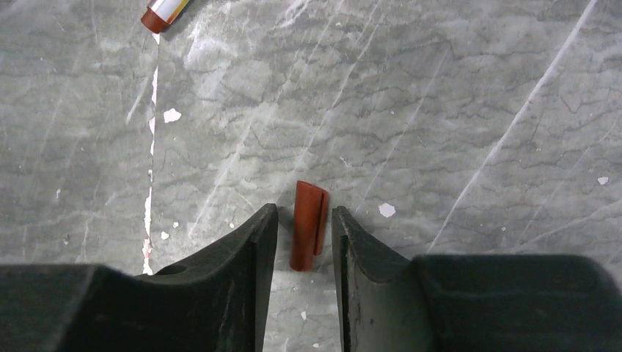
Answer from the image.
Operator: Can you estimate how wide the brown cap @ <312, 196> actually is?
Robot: around 1.4 centimetres
